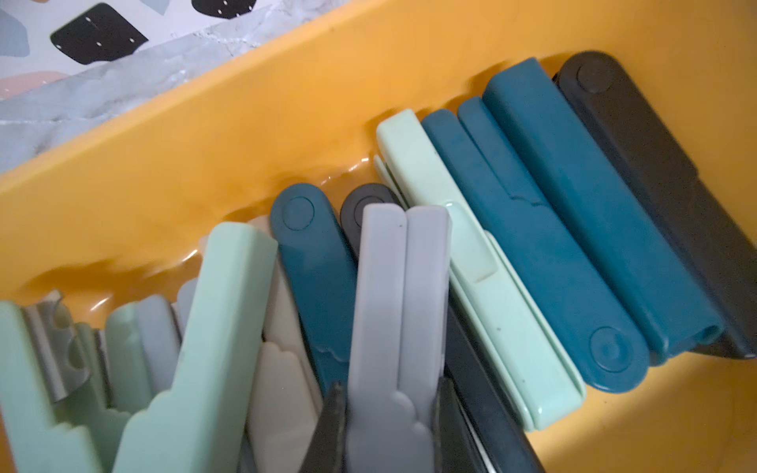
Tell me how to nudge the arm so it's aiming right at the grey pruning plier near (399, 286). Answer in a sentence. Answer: The planar move that aligns the end effector with the grey pruning plier near (399, 286) is 0.8 centimetres to the right and 3.8 centimetres up.
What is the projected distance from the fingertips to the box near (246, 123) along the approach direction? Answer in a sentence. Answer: Along the tool axis, the box near (246, 123) sits beyond the tool tip by 5.9 centimetres.
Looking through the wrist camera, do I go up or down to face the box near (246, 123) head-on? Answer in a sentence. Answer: Going by the hand-eye camera, the hand must shift toward the box near (246, 123) up.
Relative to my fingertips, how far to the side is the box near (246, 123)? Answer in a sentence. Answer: The side offset from the fingertips to the box near (246, 123) works out to 5.4 centimetres to the left.
